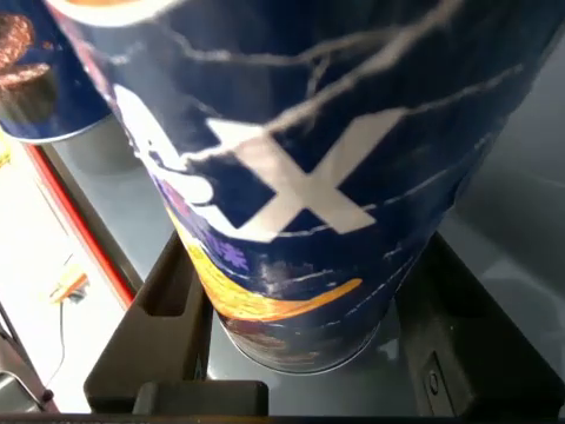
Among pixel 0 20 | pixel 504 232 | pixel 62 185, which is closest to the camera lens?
pixel 0 20

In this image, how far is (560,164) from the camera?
0.645ft

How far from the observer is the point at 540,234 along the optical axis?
7.03 inches

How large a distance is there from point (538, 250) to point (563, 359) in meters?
0.048

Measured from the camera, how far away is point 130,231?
0.682ft

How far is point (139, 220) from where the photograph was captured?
211mm

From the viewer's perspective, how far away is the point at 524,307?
16.2cm

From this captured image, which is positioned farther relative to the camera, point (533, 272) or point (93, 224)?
point (93, 224)

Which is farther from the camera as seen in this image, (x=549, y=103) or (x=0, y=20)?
(x=549, y=103)

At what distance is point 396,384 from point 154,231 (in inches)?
5.47

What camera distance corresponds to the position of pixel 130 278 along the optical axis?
19.3 cm

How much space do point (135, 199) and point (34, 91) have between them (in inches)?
3.01

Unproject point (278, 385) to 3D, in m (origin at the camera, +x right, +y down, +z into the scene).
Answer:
(-0.002, 0.072, 0.158)

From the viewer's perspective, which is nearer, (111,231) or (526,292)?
(526,292)

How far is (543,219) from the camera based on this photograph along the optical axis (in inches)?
7.17

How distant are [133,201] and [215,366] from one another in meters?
0.108

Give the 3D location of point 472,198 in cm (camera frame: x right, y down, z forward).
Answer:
(9.6, -0.7, 19.4)

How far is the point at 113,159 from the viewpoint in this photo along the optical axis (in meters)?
0.242

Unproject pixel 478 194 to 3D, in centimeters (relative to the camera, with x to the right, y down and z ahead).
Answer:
(9.9, -0.9, 19.4)

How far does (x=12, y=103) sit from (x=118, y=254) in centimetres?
8.7

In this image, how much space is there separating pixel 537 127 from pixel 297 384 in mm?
186

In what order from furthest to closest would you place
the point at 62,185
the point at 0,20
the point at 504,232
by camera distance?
the point at 62,185
the point at 504,232
the point at 0,20

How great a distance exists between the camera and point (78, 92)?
0.572ft
